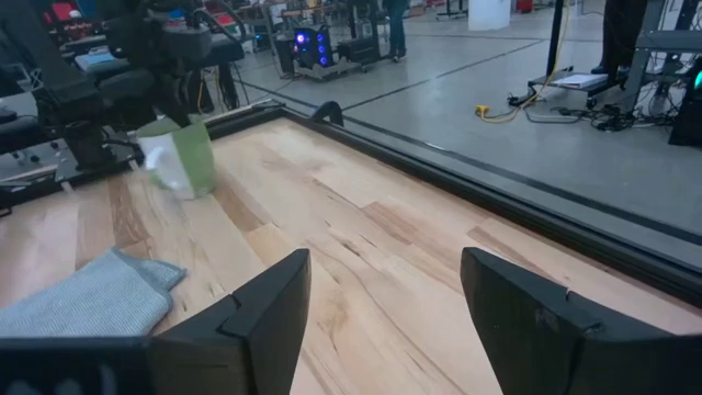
Tell me the distance from the viewpoint to the point at 514,153. Tell me briefly.
Depth: 2.33 meters.
Can you tell if the point at 194,271 is closer to the camera than the point at 553,187? Reply YES or NO.
YES.
Depth estimate for the point at 21,46, please. Tell me briefly.
It's roughly 0.53 meters from the lens.
How much distance separates the camera from the point at 71,103? Tell me briefly.
0.57 meters from the camera.
How far back from the lens is the point at 145,31? Tell me briefly.
0.44 meters, roughly.
